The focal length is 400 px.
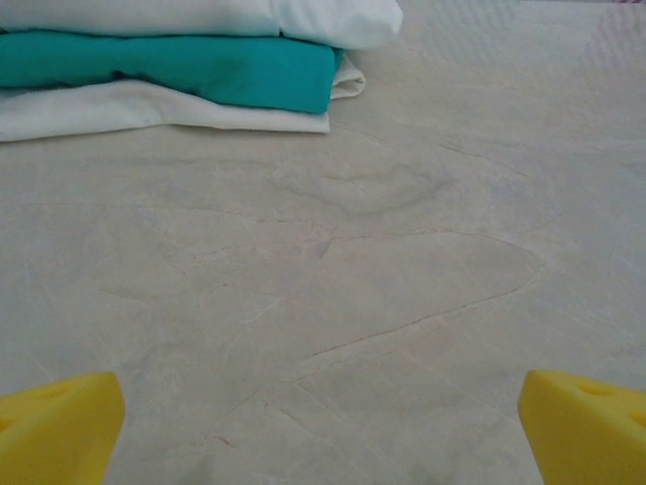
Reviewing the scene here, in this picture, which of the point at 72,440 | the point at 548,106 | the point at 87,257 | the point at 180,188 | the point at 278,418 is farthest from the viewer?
the point at 548,106

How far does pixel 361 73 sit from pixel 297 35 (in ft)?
0.155

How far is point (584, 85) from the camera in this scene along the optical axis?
0.897ft

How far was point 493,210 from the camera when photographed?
200 millimetres

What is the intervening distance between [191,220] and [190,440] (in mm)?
98

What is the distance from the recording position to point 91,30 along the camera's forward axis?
0.708ft

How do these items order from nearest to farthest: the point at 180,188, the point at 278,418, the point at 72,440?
the point at 72,440 < the point at 278,418 < the point at 180,188

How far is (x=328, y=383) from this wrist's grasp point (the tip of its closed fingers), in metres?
0.056

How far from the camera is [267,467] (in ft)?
0.423

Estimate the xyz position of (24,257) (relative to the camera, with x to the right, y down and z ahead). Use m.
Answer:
(-0.132, 0.006, 0.176)

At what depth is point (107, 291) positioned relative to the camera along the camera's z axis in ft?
0.547

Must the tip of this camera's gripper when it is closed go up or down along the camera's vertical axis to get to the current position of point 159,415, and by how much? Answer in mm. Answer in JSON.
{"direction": "down", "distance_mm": 25}

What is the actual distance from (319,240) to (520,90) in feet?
0.623

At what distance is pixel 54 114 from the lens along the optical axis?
0.218 meters

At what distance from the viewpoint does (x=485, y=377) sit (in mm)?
148

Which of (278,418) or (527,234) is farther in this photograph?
(527,234)

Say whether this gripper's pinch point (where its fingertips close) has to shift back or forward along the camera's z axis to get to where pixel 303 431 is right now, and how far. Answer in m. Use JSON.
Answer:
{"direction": "forward", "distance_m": 0.043}

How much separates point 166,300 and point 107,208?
0.212 feet

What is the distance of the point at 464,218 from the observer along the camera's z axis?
7.73 inches

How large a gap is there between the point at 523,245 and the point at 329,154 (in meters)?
0.110

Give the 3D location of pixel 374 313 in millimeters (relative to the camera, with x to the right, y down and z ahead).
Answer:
(24, 29, 164)

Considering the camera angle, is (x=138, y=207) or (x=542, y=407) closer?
(x=542, y=407)

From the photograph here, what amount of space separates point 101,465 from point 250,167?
0.515 ft

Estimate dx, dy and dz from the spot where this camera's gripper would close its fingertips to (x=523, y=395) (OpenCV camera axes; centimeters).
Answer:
(4.9, 0.1, 0.1)

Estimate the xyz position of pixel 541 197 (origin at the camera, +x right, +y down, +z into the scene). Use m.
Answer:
(0.118, -0.024, 0.206)

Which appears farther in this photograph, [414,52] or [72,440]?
[414,52]

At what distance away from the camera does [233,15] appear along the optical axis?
0.721 feet
